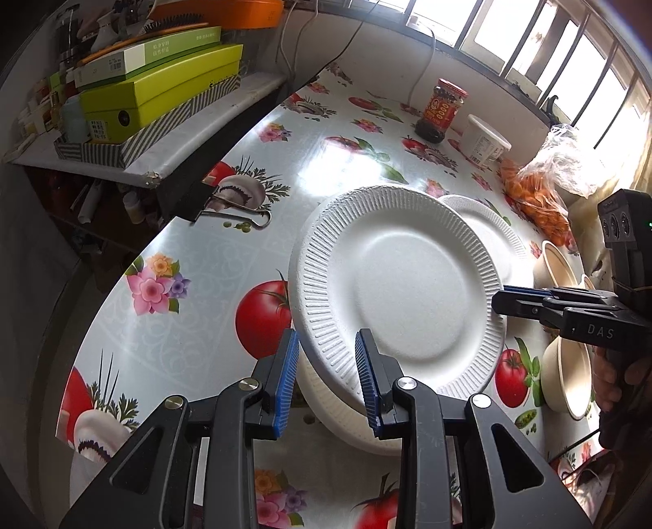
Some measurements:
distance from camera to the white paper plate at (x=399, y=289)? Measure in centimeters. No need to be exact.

16

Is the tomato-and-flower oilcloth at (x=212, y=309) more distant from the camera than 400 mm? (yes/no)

no

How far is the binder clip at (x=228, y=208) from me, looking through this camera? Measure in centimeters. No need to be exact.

22

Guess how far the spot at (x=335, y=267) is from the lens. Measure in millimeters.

154

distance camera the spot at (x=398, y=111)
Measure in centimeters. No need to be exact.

48

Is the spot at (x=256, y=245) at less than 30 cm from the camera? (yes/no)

yes

